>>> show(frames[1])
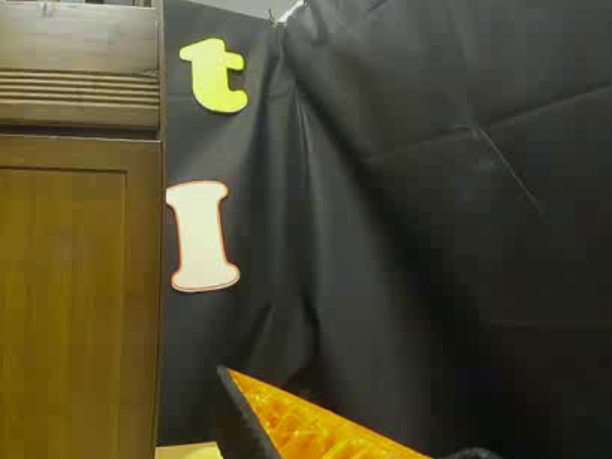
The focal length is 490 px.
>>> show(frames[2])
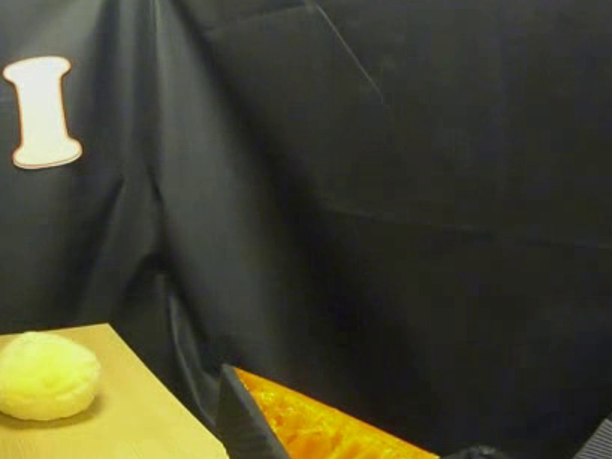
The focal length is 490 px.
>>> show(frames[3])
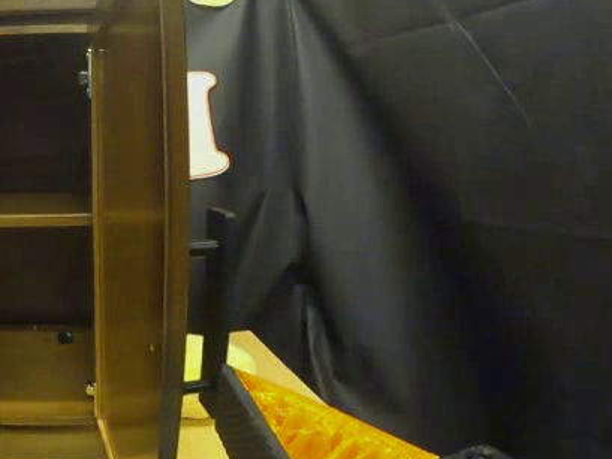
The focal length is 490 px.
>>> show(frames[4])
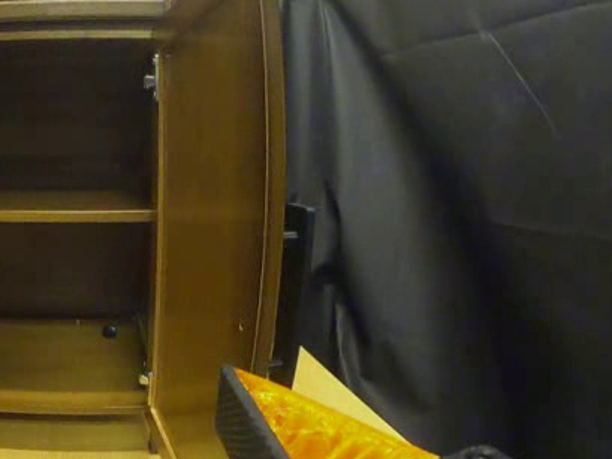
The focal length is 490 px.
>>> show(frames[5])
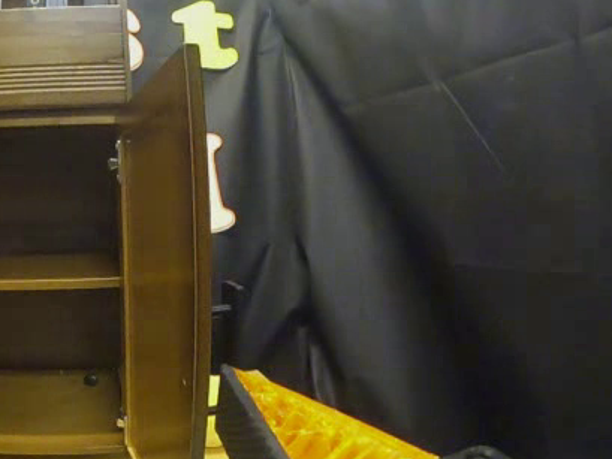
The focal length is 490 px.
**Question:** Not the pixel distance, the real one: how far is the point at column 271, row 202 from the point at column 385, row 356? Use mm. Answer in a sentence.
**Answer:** The direct distance between the point at column 271, row 202 and the point at column 385, row 356 works out to 628mm.

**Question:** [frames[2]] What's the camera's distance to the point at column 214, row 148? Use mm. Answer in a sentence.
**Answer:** From the lens, the point at column 214, row 148 is about 1037mm away.

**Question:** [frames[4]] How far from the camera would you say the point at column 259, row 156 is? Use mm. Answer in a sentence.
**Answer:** Relative to the camera, the point at column 259, row 156 sits at a depth of 254mm.

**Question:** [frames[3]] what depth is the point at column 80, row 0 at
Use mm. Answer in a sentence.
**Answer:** The estimated depth of the point at column 80, row 0 from the camera is 377mm.

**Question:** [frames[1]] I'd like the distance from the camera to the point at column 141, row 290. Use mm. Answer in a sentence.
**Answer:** In camera coordinates, the point at column 141, row 290 has a depth of 409mm.

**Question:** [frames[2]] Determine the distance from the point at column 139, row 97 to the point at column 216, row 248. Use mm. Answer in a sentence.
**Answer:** The point at column 139, row 97 and the point at column 216, row 248 sit about 526mm from each other.

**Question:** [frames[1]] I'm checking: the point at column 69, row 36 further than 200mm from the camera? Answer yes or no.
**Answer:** Yes.

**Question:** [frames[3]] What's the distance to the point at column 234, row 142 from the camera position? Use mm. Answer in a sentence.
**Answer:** Along the camera's viewing axis, the point at column 234, row 142 is 1302mm out.

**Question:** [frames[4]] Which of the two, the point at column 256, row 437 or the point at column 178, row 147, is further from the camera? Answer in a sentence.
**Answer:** Comparing the point at column 178, row 147 and the point at column 256, row 437, the more distant object is the point at column 178, row 147.

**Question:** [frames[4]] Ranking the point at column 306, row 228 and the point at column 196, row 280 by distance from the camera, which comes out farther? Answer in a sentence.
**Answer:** Between the point at column 306, row 228 and the point at column 196, row 280, the greater distance from the camera belongs to the point at column 196, row 280.

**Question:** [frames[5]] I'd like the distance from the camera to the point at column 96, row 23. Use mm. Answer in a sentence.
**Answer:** The camera sees the point at column 96, row 23 at a depth of 494mm.

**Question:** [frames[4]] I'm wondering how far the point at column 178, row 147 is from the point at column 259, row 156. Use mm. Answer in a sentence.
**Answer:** The vector from the point at column 259, row 156 to the point at column 178, row 147 has a length of 179mm.

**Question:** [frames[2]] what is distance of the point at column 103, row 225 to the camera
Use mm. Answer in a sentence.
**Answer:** The depth at the point at column 103, row 225 is 1201mm.

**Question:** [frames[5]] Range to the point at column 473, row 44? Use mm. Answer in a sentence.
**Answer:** The estimated depth of the point at column 473, row 44 from the camera is 821mm.

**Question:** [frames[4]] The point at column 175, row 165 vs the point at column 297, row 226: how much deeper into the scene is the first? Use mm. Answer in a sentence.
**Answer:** Along the optical axis, the point at column 175, row 165 is offset behind the point at column 297, row 226 by 111mm.

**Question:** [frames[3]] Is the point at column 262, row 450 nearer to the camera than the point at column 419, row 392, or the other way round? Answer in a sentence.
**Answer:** Weighing the point at column 419, row 392 against the point at column 262, row 450 for camera distance, the nearer is the point at column 262, row 450.

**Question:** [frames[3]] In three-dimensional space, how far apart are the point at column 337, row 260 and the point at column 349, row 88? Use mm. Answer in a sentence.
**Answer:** The Euclidean distance from the point at column 337, row 260 to the point at column 349, row 88 measures 456mm.

